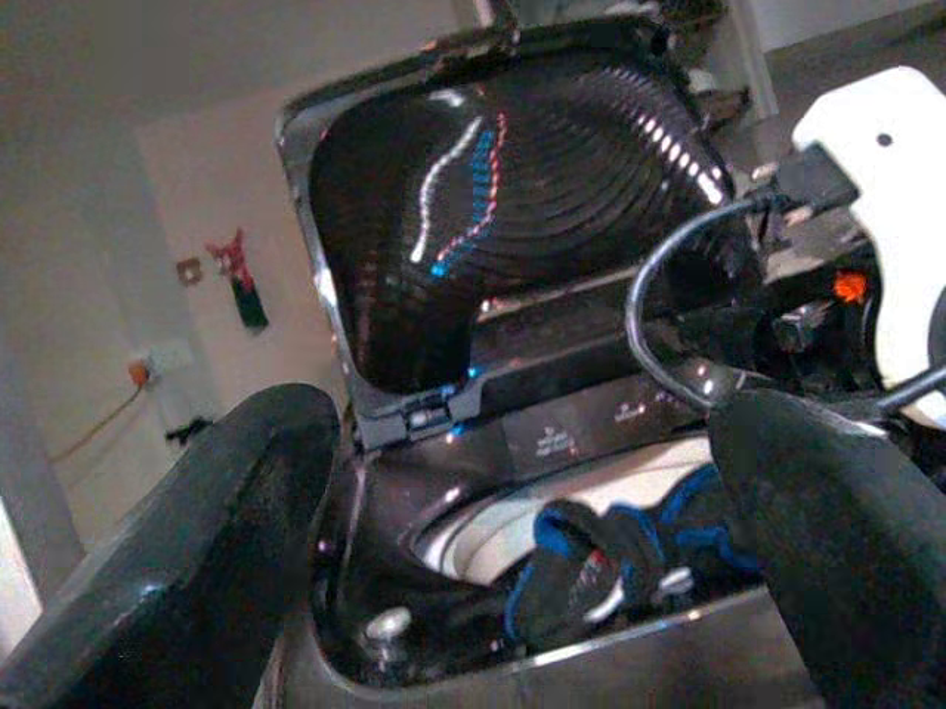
[request] I'm about to grab the lid. How wide is it?
[reply] Approximately 30.4 cm.
[request] how long the lid in real life
[reply] around 42.9 cm
